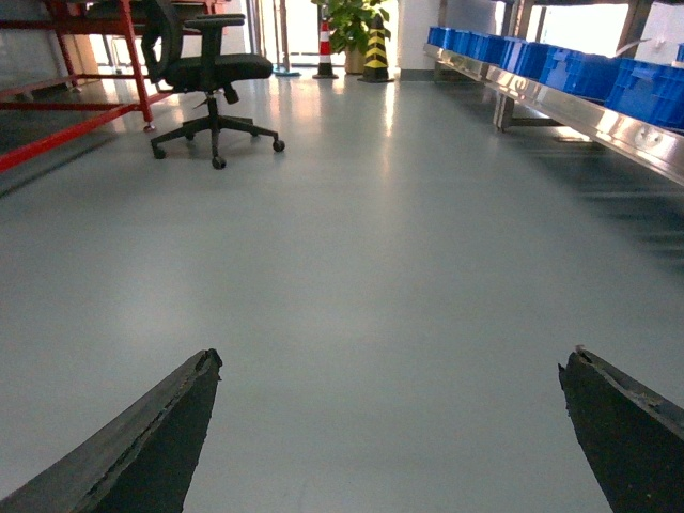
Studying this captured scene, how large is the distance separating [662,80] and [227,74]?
1637 mm

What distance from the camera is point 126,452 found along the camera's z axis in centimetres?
6.9

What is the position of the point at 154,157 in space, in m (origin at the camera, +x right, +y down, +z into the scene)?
(-0.974, -0.543, 2.144)

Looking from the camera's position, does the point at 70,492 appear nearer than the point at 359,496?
Yes

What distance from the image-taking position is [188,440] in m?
0.087

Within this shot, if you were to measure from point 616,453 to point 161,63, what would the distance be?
2.181m

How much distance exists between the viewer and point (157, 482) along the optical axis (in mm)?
77

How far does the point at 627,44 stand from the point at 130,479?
3.001 meters

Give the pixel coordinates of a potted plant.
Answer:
(347, 21)

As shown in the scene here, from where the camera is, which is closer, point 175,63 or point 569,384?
point 569,384

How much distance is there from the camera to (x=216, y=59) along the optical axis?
2.008 m

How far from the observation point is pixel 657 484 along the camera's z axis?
0.238 feet

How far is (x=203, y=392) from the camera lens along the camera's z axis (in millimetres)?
93

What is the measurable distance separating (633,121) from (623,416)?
146.6cm

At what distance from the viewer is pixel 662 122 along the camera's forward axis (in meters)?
1.212

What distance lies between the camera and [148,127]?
2.587 m

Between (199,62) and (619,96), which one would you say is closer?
(619,96)

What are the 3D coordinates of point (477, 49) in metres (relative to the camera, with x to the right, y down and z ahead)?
(0.793, -1.334, 2.625)
